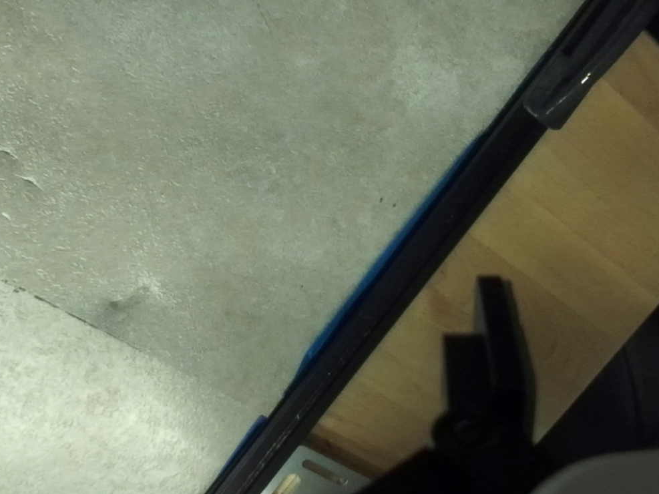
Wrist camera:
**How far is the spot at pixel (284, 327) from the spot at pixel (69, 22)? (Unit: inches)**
7.0in

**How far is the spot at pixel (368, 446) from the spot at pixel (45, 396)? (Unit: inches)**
7.0in

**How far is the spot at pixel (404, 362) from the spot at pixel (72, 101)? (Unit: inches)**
8.5in

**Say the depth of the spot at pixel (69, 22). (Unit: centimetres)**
33.4cm

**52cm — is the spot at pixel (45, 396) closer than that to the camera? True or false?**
true

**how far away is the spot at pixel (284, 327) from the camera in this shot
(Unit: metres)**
0.391m

